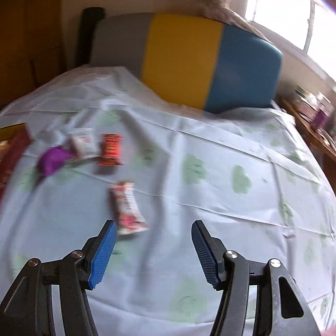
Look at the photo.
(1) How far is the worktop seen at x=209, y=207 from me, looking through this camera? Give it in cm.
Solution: about 23.6 cm
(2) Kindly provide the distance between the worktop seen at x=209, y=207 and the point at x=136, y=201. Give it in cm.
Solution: about 11.1 cm
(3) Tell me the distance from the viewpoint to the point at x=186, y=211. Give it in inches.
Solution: about 8.8 in
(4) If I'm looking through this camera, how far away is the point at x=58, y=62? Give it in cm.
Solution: about 89.9 cm
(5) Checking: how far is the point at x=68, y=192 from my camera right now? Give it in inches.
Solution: about 8.1 in
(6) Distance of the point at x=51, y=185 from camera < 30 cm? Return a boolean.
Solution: true
